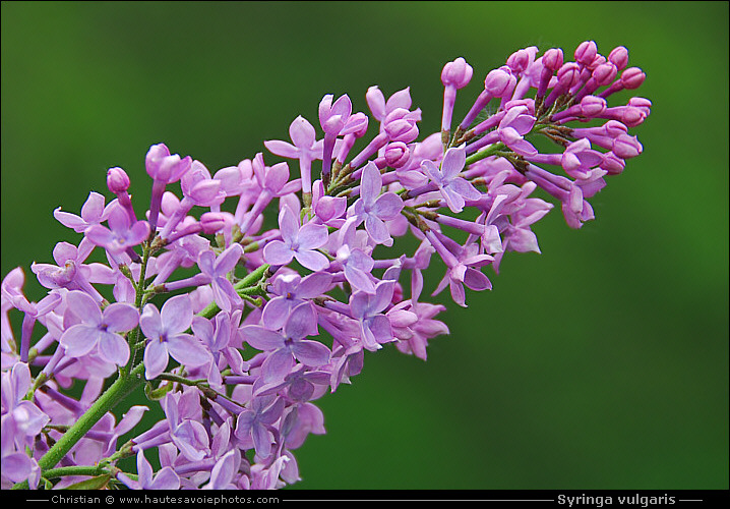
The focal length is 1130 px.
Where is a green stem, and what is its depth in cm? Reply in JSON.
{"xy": [89, 418], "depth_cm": 24.5}
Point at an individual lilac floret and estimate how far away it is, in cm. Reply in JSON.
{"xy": [288, 342], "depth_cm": 24.3}
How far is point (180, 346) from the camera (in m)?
0.23
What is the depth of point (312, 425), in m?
0.28
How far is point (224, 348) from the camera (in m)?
0.24
